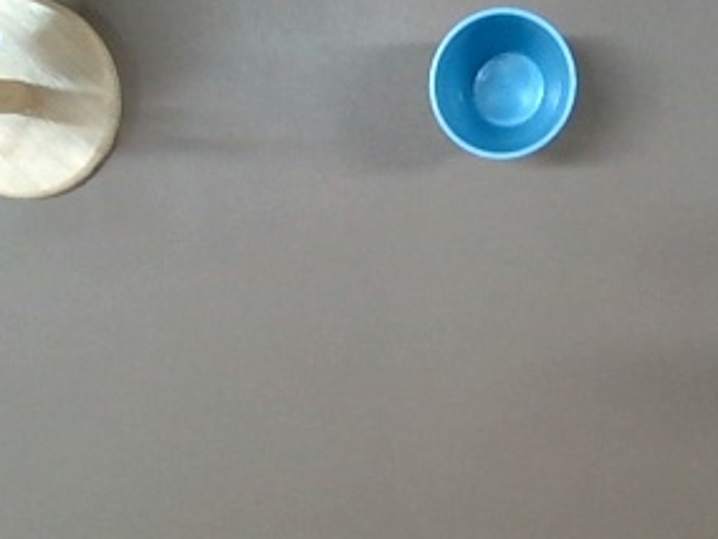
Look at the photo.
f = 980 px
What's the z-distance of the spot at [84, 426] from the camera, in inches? I'd say 27.7in.
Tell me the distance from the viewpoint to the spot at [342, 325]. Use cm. The spot at [342, 325] sits about 66.1cm away.
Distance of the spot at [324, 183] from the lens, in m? 0.648m, roughly.
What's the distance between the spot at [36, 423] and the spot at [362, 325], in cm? Estimated: 24.0cm.
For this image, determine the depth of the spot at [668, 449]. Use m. It's about 0.637m away.
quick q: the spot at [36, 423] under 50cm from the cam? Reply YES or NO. NO
